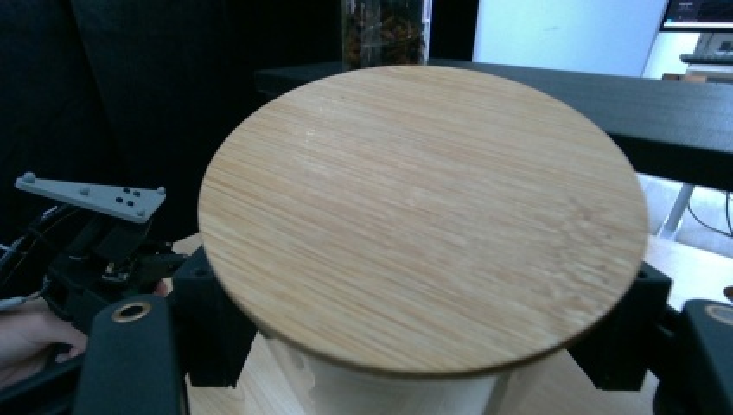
The distance from the camera to pixel (x=560, y=120) is 0.09 meters.
Pixel (x=704, y=45) and pixel (x=64, y=30) sit about 2.13 meters from each other.
The Euclidean distance from pixel (x=332, y=293) to pixel (x=108, y=275) measures 0.27 meters.
In camera coordinates, pixel (x=64, y=30) has a depth of 0.89 meters.
The direct distance between pixel (x=199, y=70) and pixel (x=560, y=120) works out to 1.24 meters.
Seen from the camera, pixel (x=332, y=293) lies at a depth of 0.06 meters.
Of pixel (x=108, y=275) and pixel (x=282, y=293), the one farther from the camera is pixel (x=108, y=275).
